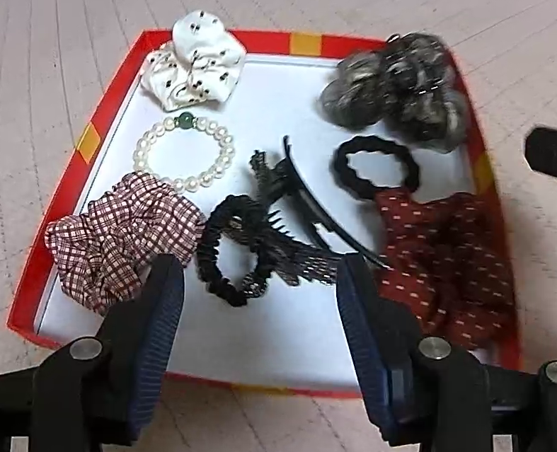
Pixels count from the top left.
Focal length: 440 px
Less than 10 cm from the camera: is that where pixel <420, 230> is? Reply YES or NO.
NO.
Farther one, pixel <124, 22> or pixel <204, 62>? Answer in a sentence.
Pixel <124, 22> is further.
Find the distance between pixel <78, 206> and the camera. Tell me briefly.
Depth: 26.4 cm.
Tell me whether pixel <186, 240> is closer to the camera than pixel <405, 151>. Reply YES or NO.
YES.
Give the 3D distance separating pixel <554, 117> and pixel <420, 230>. Tell me briefly.
21.3 cm
